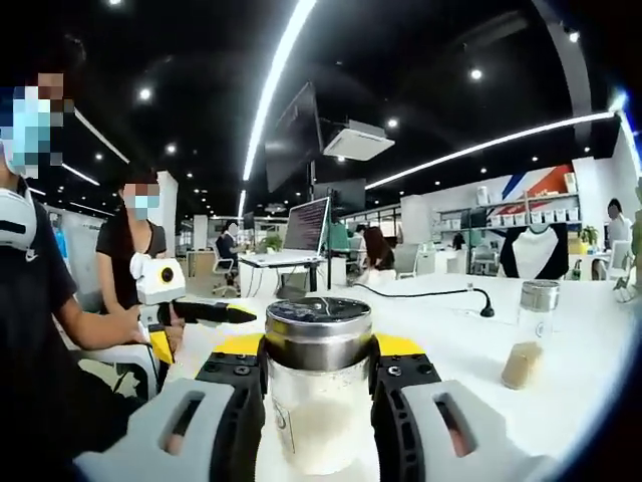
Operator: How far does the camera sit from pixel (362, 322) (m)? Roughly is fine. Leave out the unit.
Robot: 0.1
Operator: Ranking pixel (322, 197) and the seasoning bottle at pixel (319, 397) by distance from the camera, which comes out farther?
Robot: pixel (322, 197)
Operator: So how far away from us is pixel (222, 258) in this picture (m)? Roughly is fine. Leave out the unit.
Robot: 3.4
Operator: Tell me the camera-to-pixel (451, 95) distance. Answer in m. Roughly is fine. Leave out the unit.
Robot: 2.0
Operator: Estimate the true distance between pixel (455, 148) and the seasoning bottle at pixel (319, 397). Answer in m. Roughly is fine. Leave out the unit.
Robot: 4.8
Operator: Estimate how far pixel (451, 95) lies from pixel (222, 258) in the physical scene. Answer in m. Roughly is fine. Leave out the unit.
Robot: 4.5
